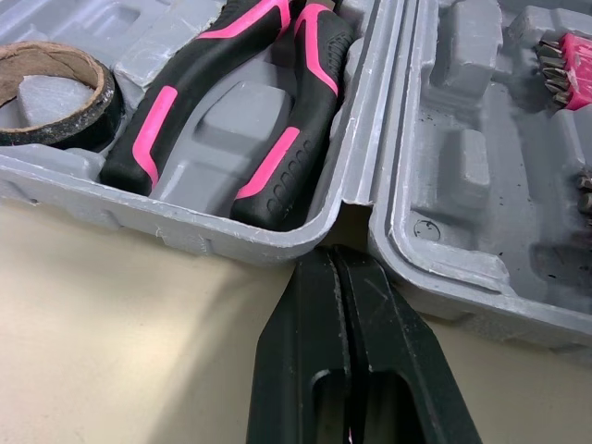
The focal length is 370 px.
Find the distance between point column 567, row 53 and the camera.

5.5 in

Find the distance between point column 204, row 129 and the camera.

4.2 in

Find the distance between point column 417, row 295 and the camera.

3.2 in

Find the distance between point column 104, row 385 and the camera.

3.2 in

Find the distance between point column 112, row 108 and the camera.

4.0 in

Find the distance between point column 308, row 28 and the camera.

4.8 in

